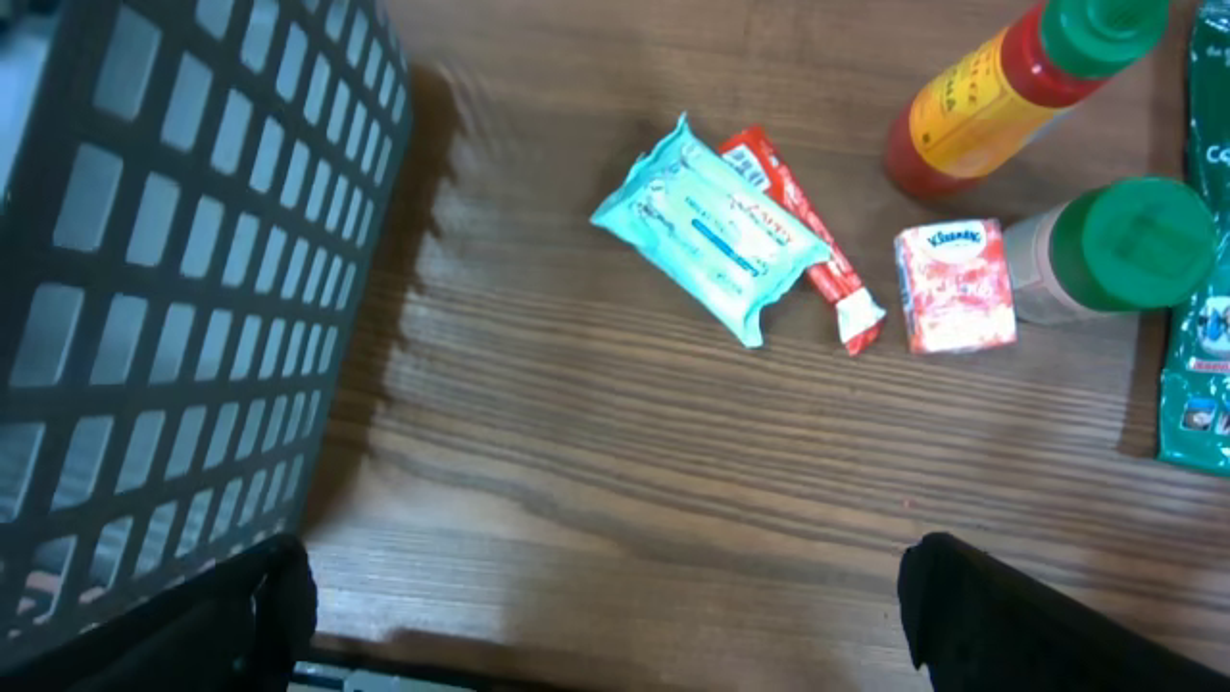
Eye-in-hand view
For the small red tissue box, the width is six centimetres.
In this photo, of the green-lidded jar and the small red tissue box, the one closer to the camera is the green-lidded jar.
Of the light-blue wipes pack @ (702, 227) and the red-and-yellow sauce bottle, the one nearer the lens is the red-and-yellow sauce bottle.
From where the picture was taken, the red stick pack @ (835, 275) is about thirty-seven centimetres away.
